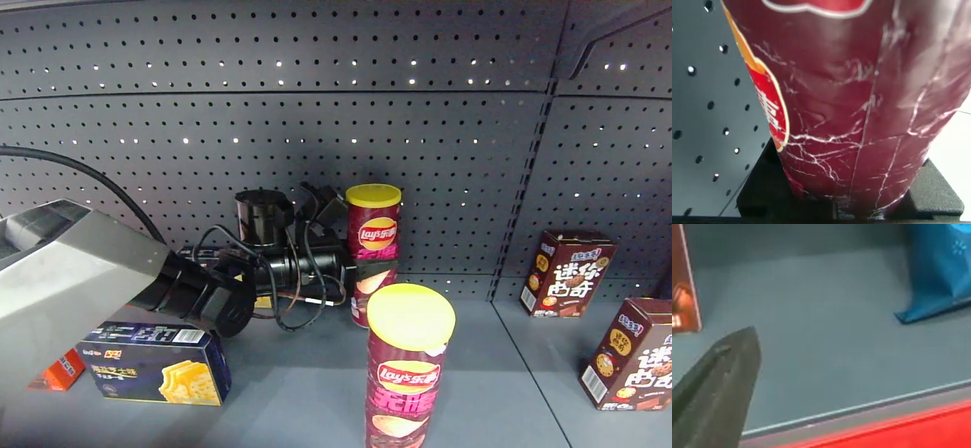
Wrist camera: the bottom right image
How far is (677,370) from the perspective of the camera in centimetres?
25.8

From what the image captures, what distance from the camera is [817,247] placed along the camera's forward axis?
14.11 inches

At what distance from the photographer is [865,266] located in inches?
13.32

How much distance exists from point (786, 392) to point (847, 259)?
133 millimetres

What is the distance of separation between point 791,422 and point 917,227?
149 millimetres

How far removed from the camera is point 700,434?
94mm

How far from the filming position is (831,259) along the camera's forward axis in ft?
1.14

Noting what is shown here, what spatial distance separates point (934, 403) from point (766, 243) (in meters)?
0.18

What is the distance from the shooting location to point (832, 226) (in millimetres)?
385

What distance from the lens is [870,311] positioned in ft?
0.98

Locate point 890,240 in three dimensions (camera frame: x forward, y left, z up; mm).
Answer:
(368, -51, 69)

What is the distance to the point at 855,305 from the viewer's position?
0.997ft

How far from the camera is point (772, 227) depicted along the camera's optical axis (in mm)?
381

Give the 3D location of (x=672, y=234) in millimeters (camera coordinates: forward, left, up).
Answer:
(241, 63, 44)

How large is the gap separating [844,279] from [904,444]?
0.430 ft

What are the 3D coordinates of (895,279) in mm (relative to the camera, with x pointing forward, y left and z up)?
(326, -48, 36)
